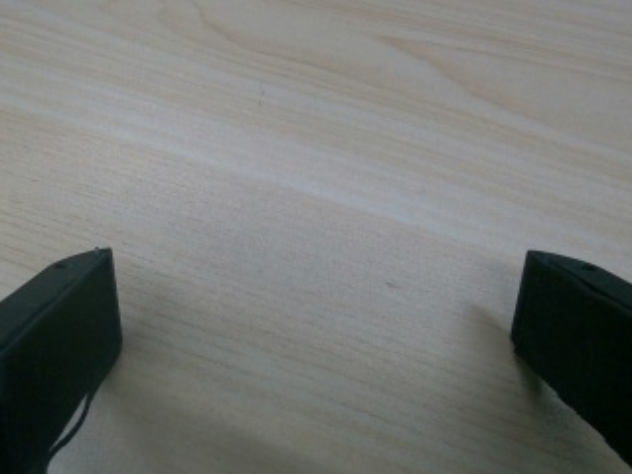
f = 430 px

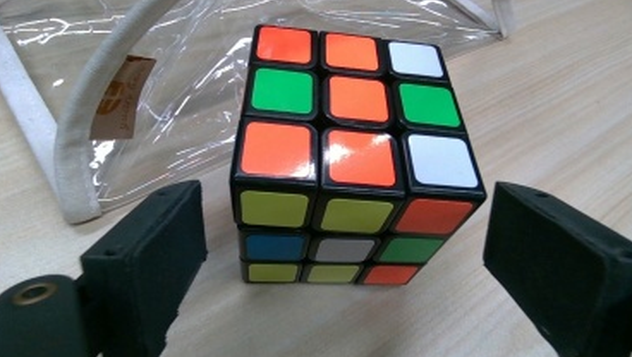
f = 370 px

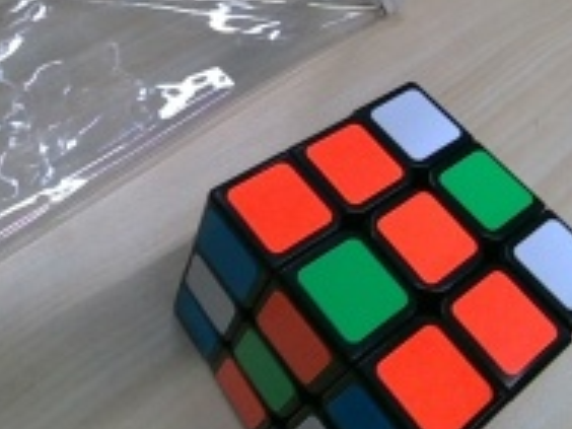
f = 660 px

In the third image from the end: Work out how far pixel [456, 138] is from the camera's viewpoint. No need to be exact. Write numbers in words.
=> Thirteen centimetres
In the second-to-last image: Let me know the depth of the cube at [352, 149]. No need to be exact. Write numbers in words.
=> Nine centimetres
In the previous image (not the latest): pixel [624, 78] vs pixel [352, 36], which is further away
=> Pixel [624, 78]
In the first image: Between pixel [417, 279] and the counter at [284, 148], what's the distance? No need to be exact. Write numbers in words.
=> Five centimetres
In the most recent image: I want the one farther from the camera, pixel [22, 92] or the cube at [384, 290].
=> Pixel [22, 92]
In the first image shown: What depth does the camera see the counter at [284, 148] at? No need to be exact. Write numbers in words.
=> Twelve centimetres
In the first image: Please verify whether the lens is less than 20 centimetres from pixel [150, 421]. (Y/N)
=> Y
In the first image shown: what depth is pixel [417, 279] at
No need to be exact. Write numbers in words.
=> Eleven centimetres
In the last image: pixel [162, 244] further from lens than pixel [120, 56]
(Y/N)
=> N
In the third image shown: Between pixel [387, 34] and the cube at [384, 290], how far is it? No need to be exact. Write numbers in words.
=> Fifteen centimetres
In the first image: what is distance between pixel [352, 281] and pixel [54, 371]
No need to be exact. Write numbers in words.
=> Seven centimetres
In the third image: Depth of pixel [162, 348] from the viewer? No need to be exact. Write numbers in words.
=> Sixteen centimetres
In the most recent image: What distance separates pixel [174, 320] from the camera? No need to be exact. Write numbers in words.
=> Sixteen centimetres
